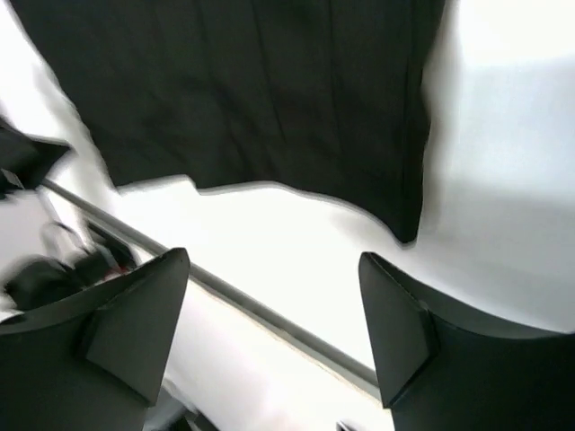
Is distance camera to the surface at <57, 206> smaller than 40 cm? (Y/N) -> N
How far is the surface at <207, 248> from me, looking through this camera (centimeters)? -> It's roughly 34.1 cm from the lens.
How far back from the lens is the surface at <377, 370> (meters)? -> Maybe 0.120 m.
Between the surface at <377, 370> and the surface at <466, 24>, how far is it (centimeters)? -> Roughly 12.4 cm in a straight line.
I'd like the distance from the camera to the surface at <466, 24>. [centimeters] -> 12.2 cm, roughly.
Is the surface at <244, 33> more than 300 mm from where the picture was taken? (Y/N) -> N
